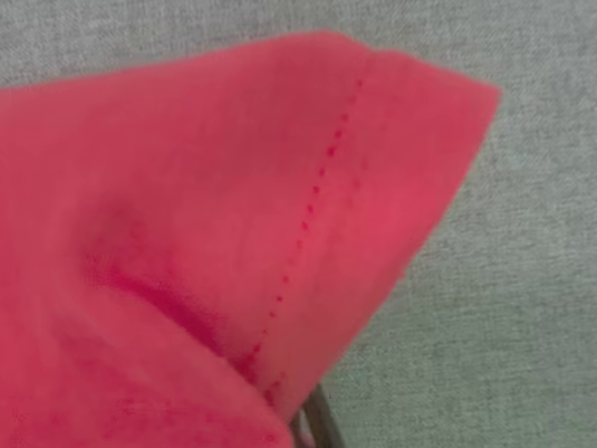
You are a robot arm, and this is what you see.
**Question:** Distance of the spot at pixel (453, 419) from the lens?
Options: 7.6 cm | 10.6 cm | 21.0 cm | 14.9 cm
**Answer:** 14.9 cm

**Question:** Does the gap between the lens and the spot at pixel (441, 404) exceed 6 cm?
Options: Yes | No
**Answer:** Yes

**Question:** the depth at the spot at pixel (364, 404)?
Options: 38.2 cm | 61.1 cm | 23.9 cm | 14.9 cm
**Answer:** 14.9 cm

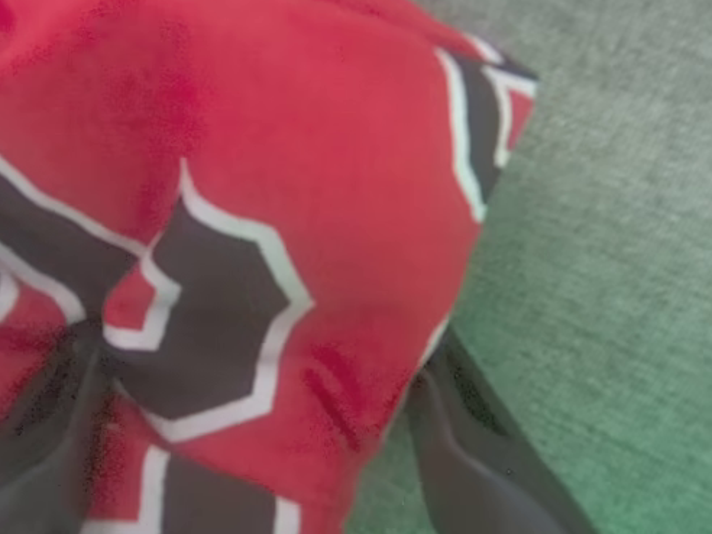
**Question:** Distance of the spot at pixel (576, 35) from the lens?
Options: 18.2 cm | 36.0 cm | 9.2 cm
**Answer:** 9.2 cm

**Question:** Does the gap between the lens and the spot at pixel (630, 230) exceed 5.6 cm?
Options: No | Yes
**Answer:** Yes

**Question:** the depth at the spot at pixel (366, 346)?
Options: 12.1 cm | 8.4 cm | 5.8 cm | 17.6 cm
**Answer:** 8.4 cm

